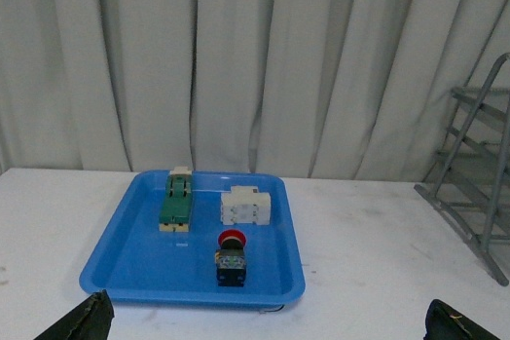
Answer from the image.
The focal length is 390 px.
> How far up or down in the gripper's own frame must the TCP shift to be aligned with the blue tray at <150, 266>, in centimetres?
25.4 cm down
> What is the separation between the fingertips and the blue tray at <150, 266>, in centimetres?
44.1 cm
